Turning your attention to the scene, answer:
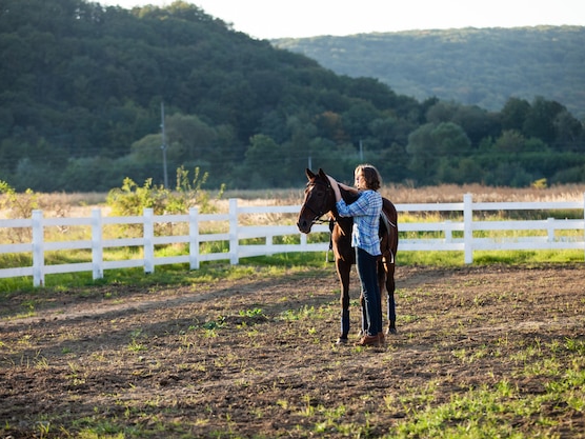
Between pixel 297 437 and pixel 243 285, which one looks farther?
pixel 243 285

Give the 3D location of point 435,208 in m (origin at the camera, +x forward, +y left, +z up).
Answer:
(34.96, -3.04, 0.22)

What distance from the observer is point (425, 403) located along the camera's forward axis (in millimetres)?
11784

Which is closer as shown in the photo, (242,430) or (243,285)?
(242,430)

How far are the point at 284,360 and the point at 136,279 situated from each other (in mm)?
15699

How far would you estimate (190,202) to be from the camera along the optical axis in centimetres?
4361

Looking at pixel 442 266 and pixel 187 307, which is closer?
pixel 187 307

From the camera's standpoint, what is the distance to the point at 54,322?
2148cm

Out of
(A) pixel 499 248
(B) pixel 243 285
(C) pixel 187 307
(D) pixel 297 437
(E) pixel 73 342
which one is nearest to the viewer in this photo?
(D) pixel 297 437

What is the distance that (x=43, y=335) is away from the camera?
19.4 m

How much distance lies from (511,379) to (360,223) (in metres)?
3.26

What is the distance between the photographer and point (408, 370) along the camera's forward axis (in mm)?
14006

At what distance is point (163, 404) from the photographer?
1223cm

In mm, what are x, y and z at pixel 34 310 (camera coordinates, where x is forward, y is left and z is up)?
(24162, 3810, -1335)

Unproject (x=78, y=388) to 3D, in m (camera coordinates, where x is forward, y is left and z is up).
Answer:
(13.49, 1.76, -1.40)

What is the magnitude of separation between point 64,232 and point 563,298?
70.3 feet

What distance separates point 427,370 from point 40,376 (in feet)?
11.3

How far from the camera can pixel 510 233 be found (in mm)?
40875

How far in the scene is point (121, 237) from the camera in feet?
131

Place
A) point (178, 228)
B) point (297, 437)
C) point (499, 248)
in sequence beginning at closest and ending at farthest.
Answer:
point (297, 437) → point (499, 248) → point (178, 228)

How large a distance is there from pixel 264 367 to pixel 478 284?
40.3 feet

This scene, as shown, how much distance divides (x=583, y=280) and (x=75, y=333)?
32.8 ft

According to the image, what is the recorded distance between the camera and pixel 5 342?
18.6 metres
